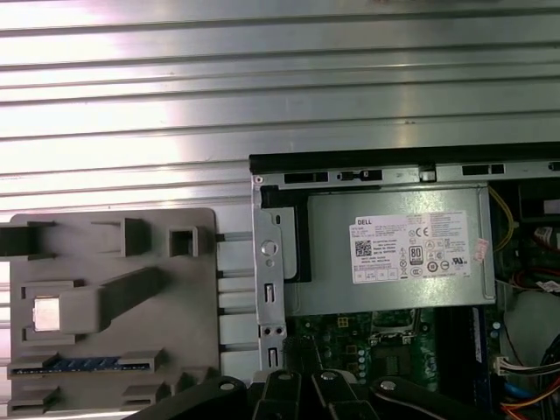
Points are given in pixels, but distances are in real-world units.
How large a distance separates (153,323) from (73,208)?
0.153 metres

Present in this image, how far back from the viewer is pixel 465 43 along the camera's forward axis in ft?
1.289

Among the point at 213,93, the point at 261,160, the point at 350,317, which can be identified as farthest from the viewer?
the point at 213,93

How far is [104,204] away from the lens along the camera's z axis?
377 millimetres

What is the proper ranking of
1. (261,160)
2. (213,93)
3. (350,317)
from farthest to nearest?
(213,93) > (350,317) > (261,160)

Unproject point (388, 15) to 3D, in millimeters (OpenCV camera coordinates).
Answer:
(123, -228, 392)

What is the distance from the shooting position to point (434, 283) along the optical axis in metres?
0.222

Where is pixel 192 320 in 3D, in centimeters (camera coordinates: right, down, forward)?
(-9.4, 11.4, 36.9)

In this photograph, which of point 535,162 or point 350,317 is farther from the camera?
point 350,317

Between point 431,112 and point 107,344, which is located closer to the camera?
point 107,344

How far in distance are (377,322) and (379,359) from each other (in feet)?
0.126

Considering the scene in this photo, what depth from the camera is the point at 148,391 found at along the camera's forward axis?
346mm

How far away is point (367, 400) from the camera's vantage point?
10.2 centimetres

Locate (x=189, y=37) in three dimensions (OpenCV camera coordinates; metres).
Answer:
(-0.102, -0.199, 0.386)

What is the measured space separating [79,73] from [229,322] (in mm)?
322

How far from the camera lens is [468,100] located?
0.391 m

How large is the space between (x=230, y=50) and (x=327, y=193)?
0.253m

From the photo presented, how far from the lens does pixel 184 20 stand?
38.6cm

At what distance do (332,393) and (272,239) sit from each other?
0.378 feet

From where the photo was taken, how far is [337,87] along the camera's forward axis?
1.272ft

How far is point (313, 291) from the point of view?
22.0cm

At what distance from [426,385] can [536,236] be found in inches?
7.28
